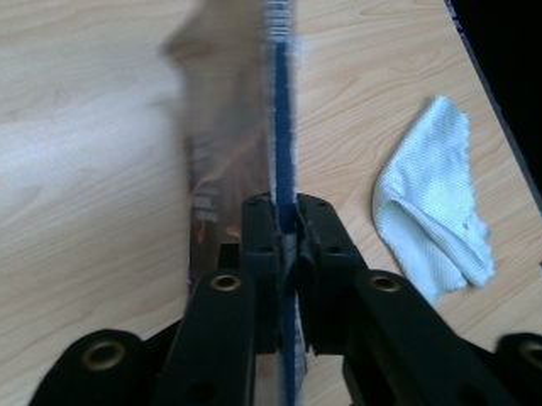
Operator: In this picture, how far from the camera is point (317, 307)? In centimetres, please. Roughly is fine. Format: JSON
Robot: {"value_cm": 8}
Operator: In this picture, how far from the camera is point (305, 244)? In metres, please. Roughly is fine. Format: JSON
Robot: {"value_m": 0.09}
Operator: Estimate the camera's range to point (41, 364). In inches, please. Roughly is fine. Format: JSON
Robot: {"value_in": 9}
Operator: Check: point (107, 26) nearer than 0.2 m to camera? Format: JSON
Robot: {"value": false}
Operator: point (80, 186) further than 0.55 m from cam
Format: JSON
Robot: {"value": false}
